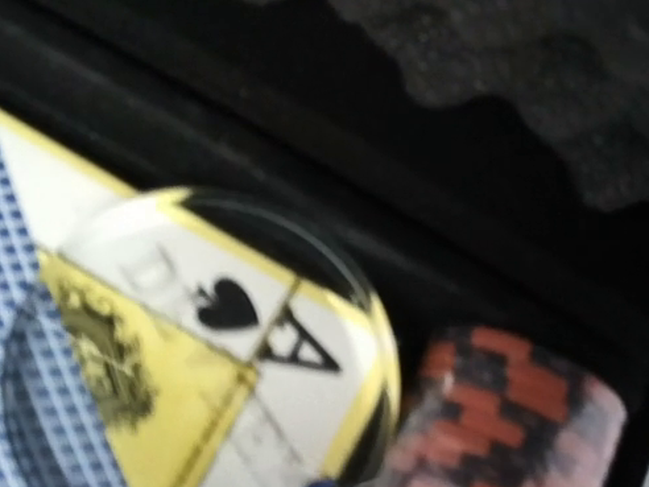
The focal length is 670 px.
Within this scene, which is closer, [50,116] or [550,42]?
[550,42]

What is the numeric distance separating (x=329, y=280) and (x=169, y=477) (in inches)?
1.57

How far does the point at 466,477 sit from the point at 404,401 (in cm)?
2.0

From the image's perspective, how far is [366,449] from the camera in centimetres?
10.5

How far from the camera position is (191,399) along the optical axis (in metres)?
0.10

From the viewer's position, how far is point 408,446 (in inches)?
4.13

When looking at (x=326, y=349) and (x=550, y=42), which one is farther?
(x=326, y=349)

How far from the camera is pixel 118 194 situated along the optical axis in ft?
0.37

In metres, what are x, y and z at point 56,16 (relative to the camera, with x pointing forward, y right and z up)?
(0.106, -0.045, 0.038)

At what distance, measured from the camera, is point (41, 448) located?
94 millimetres

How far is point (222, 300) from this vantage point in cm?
10.7

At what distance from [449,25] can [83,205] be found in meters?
0.07

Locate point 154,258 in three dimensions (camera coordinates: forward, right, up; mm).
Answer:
(105, -27, -2)

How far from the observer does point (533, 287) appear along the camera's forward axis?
4.40 inches

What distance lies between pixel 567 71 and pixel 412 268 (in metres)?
0.04

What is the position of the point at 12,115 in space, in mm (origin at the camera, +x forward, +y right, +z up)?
(114, -56, 23)

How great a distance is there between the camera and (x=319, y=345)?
108 mm

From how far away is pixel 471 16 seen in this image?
8.3 cm

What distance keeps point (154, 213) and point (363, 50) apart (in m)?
0.04

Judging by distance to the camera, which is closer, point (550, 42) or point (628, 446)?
point (550, 42)

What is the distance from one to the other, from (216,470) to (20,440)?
0.03m
